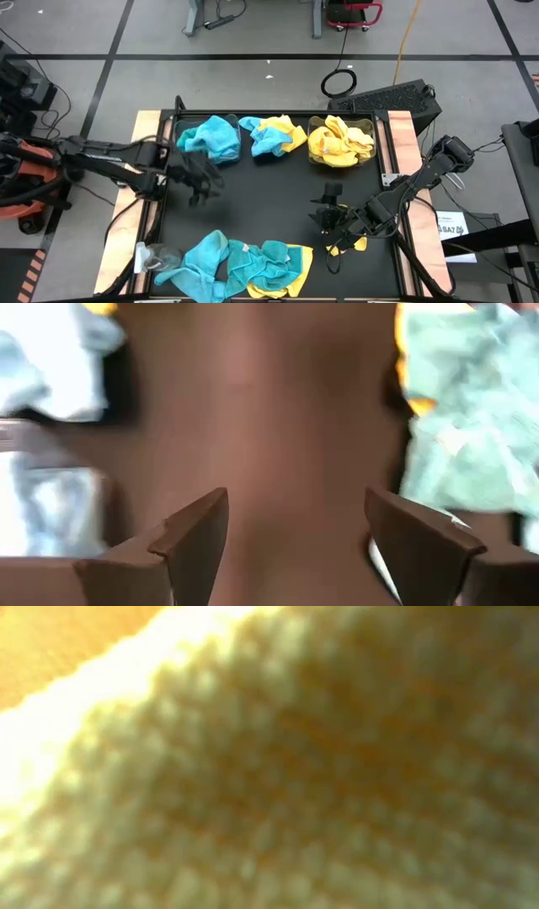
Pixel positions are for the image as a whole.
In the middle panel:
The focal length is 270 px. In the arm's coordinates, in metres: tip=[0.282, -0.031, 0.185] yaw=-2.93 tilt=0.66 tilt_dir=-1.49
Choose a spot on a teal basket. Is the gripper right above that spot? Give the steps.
Teal basket: pixel (476, 412)
Where the gripper would land: (263, 528)
Offset right in the image ≈ 0.212 m
Offset up in the image ≈ 0.112 m
Image right, in the arm's axes = (cos(yaw), sin(yaw)) = (cos(-2.93), sin(-2.93)) = (-0.978, -0.210)
Image up, in the arm's axes = (-sin(yaw), cos(yaw)) = (0.210, -0.978)
Move = offset right * image right + offset up * image up = 0.212 * (-0.978, -0.210) + 0.112 * (0.210, -0.978) = (-0.184, -0.154) m
New position = tip + move = (0.282, -0.031) + (-0.184, -0.154) = (0.098, -0.185) m
Distance to move = sqrt((-0.184)^2 + (-0.154)^2) = 0.240 m
Lined up (within 0.02 m)? 0.240 >= 0.02, so no
